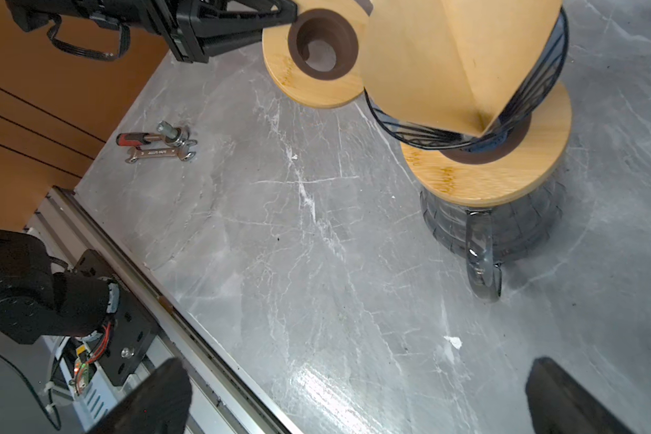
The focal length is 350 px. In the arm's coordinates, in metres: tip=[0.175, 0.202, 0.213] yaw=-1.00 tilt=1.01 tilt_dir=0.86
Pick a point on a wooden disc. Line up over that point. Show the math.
Wooden disc: at (488, 185)
Spot straight below the gripper: (475, 372)
Offset right in the image ≈ 0.037 m
Offset up in the image ≈ 0.087 m
Image right, in the arm's axes = (cos(yaw), sin(yaw)) = (cos(-1.00), sin(-1.00)) = (0.540, -0.841)
Image up, in the arm's axes = (-sin(yaw), cos(yaw)) = (0.841, 0.540)
Move = offset right × image right + offset up × image up = 0.037 × (0.540, -0.841) + 0.087 × (0.841, 0.540) = (0.093, 0.016) m
New position = tip + move = (0.175, 0.202) + (0.093, 0.016) = (0.268, 0.218) m
Distance to move = √(0.093² + 0.016²) = 0.094 m
Lined up already (within 0.02 m)? 0.094 ≥ 0.02, so no
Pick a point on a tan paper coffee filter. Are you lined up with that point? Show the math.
Tan paper coffee filter: at (464, 16)
Spot straight below the gripper: (475, 372)
Offset right in the image ≈ 0.041 m (measured in the arm's xy plane; from this camera angle, the point appears left of the landing spot)
Offset up in the image ≈ 0.155 m
Image right, in the arm's axes = (cos(yaw), sin(yaw)) = (cos(-1.00), sin(-1.00)) = (0.540, -0.841)
Image up, in the arm's axes = (-sin(yaw), cos(yaw)) = (0.841, 0.540)
Move = offset right × image right + offset up × image up = 0.041 × (0.540, -0.841) + 0.155 × (0.841, 0.540) = (0.152, 0.049) m
New position = tip + move = (0.175, 0.202) + (0.152, 0.049) = (0.327, 0.251) m
Distance to move = √(0.152² + 0.049²) = 0.160 m
Lined up (within 0.02 m)? 0.160 ≥ 0.02, so no
